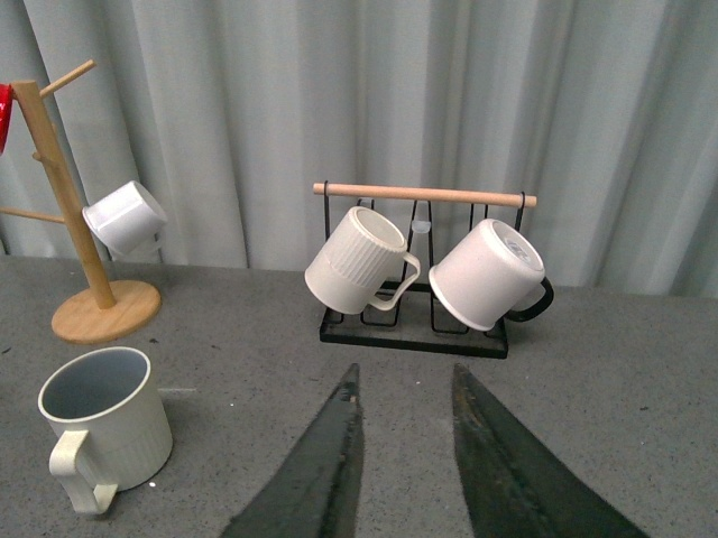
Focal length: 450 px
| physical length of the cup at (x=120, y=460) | 117 mm. |
